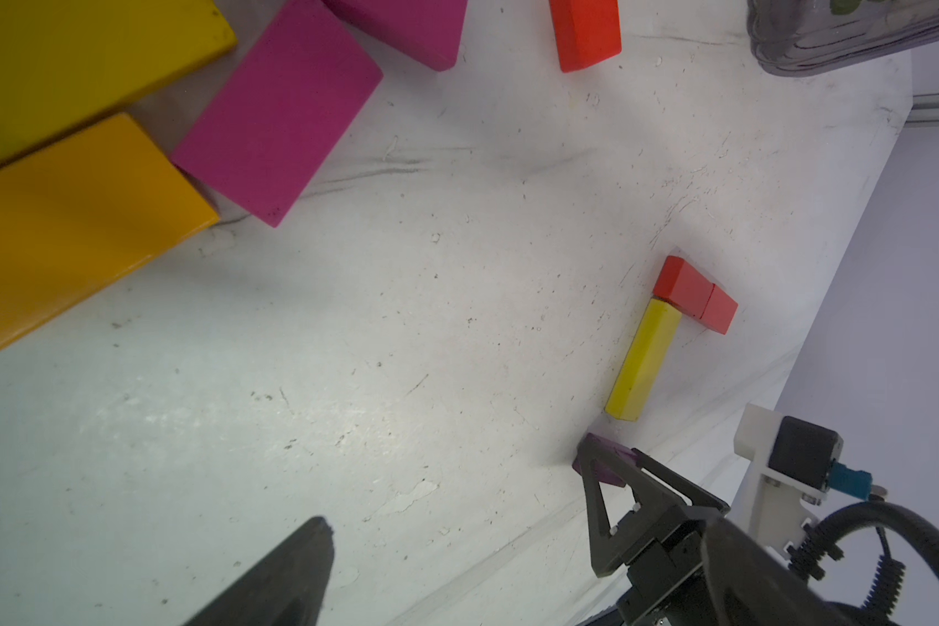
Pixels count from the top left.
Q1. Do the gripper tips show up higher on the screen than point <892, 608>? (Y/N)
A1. Y.

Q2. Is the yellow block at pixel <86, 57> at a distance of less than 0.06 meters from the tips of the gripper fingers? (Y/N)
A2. N

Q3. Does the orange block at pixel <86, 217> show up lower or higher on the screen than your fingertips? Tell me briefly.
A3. The orange block at pixel <86, 217> is higher in the shot.

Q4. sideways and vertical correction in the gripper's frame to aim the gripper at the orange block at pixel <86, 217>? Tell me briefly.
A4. You'd move 11.0 centimeters left and 6.9 centimeters up.

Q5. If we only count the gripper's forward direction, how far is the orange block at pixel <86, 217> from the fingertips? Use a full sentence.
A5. The forward offset of the orange block at pixel <86, 217> from the gripper's fingertips along the gripper's axis is 3.3 centimeters.

